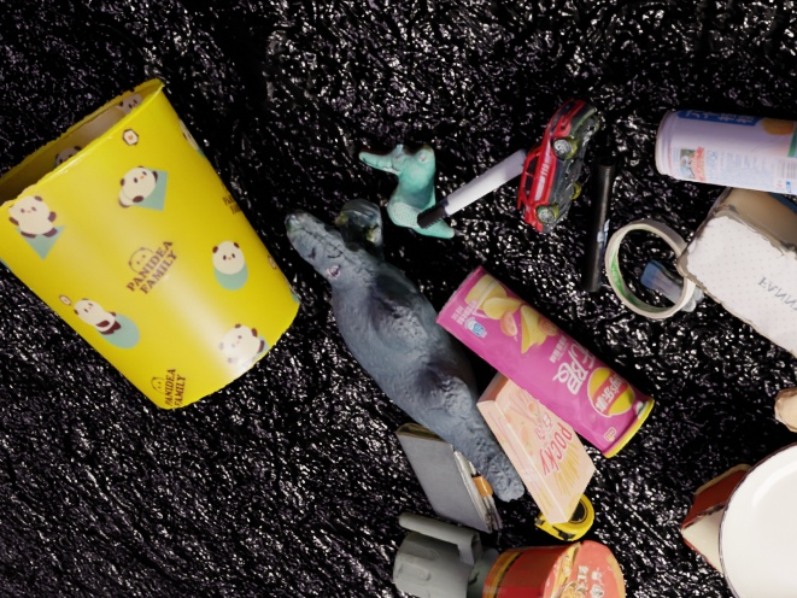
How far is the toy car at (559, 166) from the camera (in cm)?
91.3
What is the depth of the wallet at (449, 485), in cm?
123.9
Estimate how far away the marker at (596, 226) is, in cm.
95.4
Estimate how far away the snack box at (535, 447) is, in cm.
110.2
